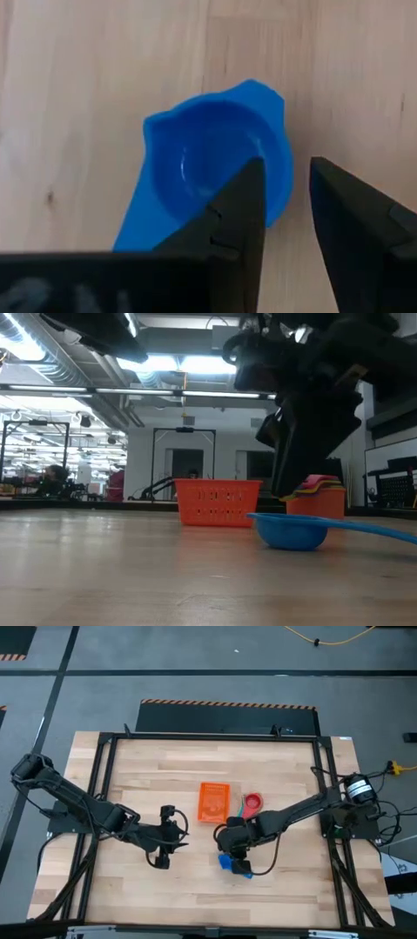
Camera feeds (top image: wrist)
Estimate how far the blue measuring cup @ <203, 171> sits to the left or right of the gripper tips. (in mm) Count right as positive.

-33

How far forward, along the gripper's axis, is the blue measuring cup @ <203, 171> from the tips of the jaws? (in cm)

3.4

